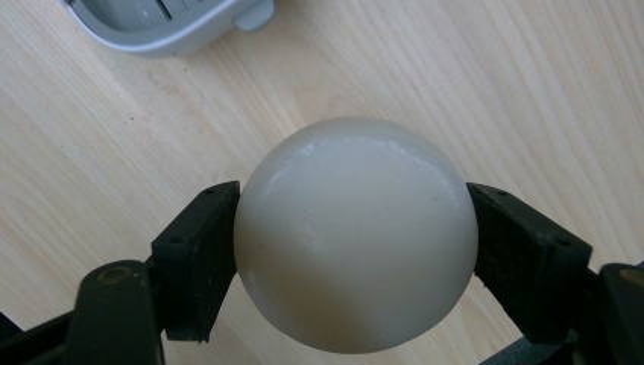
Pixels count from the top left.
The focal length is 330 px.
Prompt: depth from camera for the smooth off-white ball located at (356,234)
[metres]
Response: 0.080

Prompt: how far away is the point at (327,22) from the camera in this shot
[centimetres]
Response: 18.9

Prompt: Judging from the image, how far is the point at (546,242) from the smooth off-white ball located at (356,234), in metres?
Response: 0.040

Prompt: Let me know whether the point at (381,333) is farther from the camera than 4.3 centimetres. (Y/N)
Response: Y

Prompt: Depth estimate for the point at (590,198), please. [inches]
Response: 9.0

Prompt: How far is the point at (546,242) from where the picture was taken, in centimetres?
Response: 6.8

